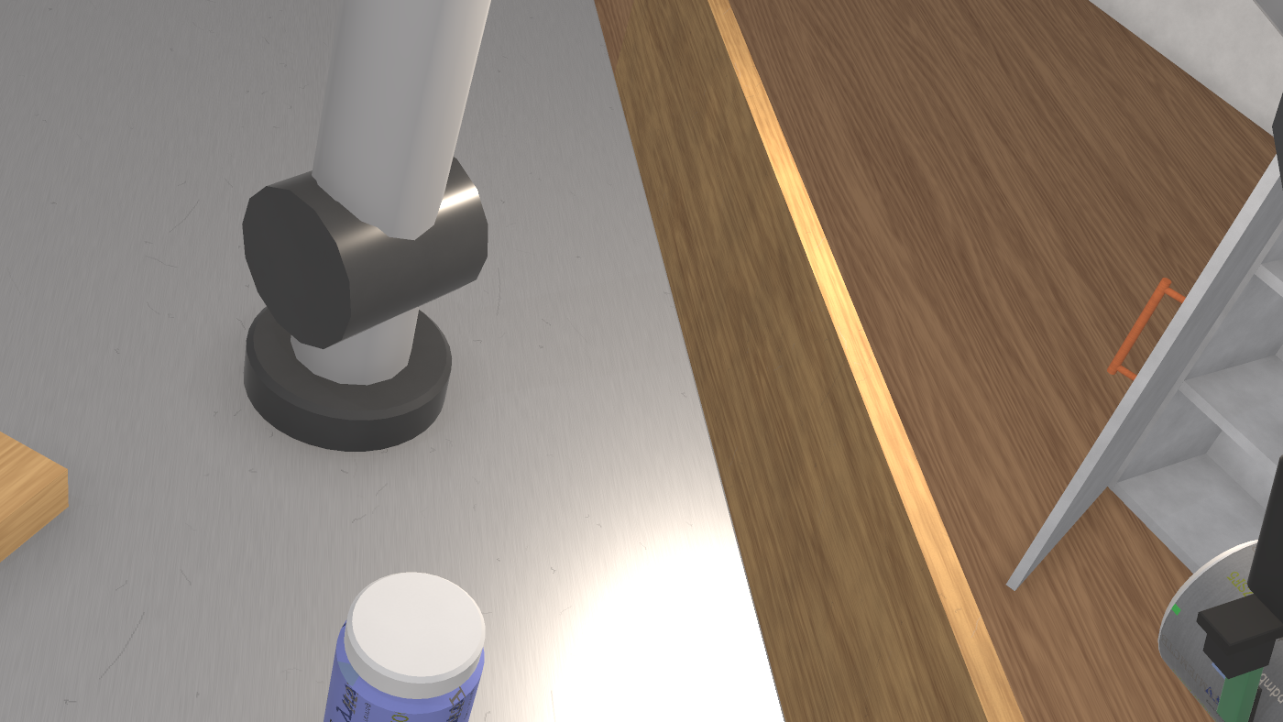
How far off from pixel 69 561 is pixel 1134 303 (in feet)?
6.714

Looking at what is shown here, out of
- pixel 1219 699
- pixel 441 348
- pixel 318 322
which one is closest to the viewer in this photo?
pixel 1219 699

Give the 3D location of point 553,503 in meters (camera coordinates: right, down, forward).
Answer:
(-0.055, 0.089, 0.875)

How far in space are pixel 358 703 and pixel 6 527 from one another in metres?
0.259

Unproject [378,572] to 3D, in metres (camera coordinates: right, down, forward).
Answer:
(-0.150, 0.120, 0.802)

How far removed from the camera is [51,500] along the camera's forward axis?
2.507 feet

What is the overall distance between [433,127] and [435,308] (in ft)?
0.851

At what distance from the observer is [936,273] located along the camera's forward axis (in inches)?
92.39

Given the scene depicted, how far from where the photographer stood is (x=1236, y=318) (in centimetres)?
184.0

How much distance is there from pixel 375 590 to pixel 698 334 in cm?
57.5

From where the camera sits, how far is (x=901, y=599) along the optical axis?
77.0cm

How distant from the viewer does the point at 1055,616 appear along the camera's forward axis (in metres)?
1.802

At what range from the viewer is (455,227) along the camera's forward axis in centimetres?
82.3

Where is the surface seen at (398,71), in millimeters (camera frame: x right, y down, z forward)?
(-124, -148, 716)

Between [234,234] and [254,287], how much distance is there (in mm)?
60

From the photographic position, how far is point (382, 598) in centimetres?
61.1

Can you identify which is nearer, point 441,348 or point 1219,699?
point 1219,699

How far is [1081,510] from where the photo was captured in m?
1.913

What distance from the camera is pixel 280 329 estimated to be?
0.882 meters

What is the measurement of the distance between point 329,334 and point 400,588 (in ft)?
0.752

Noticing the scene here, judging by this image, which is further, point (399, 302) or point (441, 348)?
point (441, 348)

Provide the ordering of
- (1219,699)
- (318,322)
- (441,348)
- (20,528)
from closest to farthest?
(1219,699), (20,528), (318,322), (441,348)
